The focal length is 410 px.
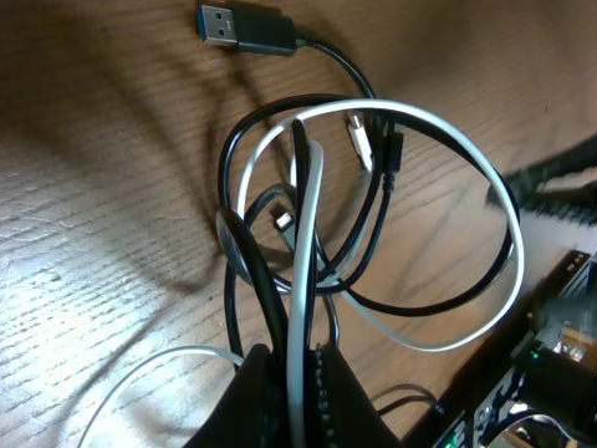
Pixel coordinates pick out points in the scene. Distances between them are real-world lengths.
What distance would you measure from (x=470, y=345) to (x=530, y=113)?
0.219 meters

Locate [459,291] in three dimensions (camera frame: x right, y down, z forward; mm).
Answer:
(136, 57, 341)

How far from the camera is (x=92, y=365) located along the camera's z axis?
0.503ft

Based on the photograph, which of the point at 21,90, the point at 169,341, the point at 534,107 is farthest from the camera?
the point at 534,107

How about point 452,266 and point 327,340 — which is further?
point 452,266

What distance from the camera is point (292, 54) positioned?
0.172 meters

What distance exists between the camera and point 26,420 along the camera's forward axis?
0.468 feet

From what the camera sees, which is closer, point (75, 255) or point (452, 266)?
point (75, 255)

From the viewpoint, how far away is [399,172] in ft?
0.808

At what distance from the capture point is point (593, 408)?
35.8cm

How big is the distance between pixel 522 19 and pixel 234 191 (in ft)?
0.871

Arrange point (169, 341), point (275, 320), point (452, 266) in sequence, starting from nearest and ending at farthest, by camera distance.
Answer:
point (275, 320), point (169, 341), point (452, 266)

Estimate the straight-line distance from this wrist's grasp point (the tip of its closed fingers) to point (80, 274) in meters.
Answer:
0.090

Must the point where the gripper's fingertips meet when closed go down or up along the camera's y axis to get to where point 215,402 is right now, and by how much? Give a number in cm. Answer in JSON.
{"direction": "down", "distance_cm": 5.4}

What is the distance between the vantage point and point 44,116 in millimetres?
123

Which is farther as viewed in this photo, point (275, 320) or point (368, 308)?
point (368, 308)

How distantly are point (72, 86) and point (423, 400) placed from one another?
351 mm

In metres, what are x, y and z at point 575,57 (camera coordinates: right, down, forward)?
(0.259, -0.156, 0.376)

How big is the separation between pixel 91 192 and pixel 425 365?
0.296 meters

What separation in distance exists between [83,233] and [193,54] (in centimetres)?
7.5

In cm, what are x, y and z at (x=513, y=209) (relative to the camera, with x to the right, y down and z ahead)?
(10.0, -0.7, 18.8)

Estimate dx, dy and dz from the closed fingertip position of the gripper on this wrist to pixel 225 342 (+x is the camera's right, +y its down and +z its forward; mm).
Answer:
(-33, 23, 98)

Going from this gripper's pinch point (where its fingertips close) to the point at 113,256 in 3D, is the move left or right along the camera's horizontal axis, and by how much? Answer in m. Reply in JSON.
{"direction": "left", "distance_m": 0.067}

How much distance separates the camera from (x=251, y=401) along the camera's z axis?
6.7 centimetres

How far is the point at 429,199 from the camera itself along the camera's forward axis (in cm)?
27.6

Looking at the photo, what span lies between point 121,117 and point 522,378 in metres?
0.435

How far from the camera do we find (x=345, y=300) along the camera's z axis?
0.244 meters
